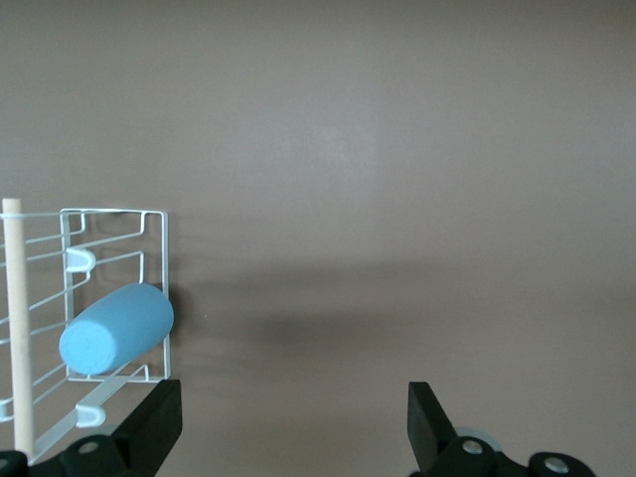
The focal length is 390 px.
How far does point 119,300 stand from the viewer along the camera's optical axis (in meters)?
0.404

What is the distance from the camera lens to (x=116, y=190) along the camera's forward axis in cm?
49.2

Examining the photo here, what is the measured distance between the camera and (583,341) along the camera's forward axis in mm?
512

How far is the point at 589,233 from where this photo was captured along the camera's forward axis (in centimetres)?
49.5

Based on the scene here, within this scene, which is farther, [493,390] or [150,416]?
[493,390]

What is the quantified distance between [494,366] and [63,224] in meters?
0.599

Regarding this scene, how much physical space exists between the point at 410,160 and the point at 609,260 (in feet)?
0.963

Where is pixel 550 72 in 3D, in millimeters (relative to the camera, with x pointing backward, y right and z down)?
(-472, 283, -212)

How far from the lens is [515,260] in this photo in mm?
500

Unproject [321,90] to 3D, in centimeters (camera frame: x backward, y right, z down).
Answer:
(-47.7, 0.0, -18.9)

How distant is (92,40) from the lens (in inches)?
18.53

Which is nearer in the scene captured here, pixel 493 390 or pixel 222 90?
pixel 222 90

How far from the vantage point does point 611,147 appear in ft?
1.583

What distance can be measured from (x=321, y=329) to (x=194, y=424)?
223mm

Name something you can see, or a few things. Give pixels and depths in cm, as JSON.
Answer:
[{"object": "cup", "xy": [113, 328], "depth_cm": 36.1}, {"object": "wooden dowel", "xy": [15, 328], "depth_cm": 33.3}]

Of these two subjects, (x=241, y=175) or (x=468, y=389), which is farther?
(x=468, y=389)

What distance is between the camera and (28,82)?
47.7 cm

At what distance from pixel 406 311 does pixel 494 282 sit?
0.395ft
